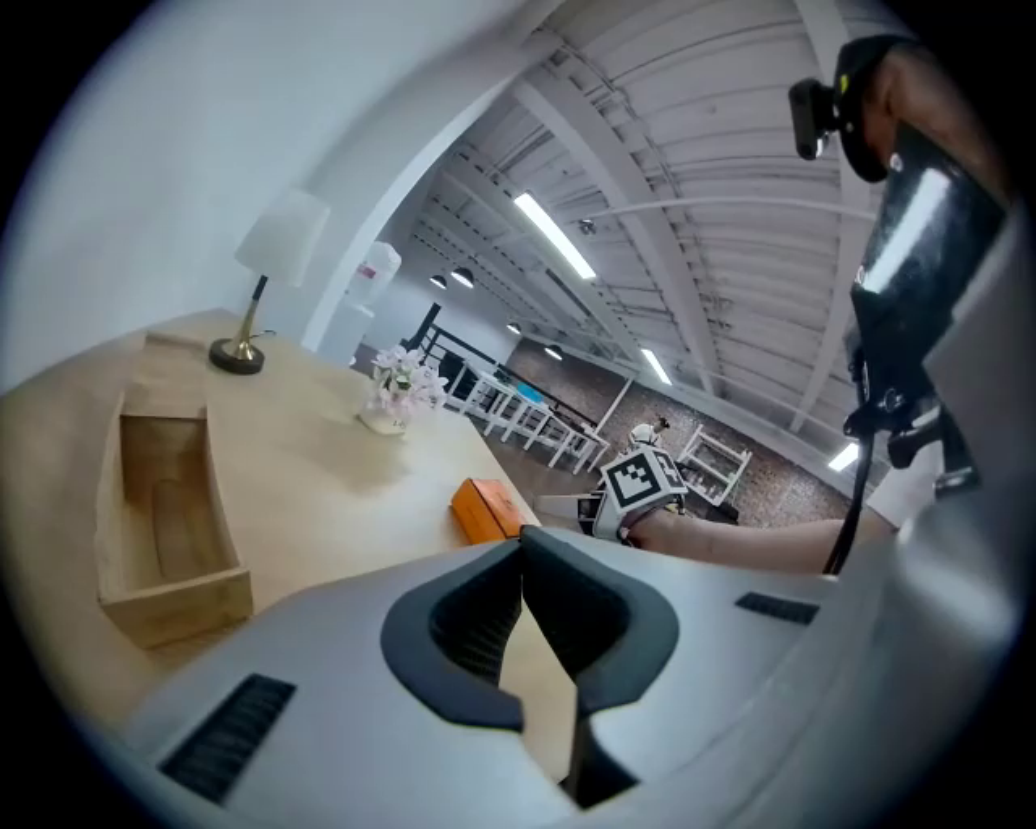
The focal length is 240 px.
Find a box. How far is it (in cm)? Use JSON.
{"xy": [488, 514], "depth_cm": 39.0}
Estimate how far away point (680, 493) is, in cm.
25.4
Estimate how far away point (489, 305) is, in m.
4.71
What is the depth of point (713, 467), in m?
3.72
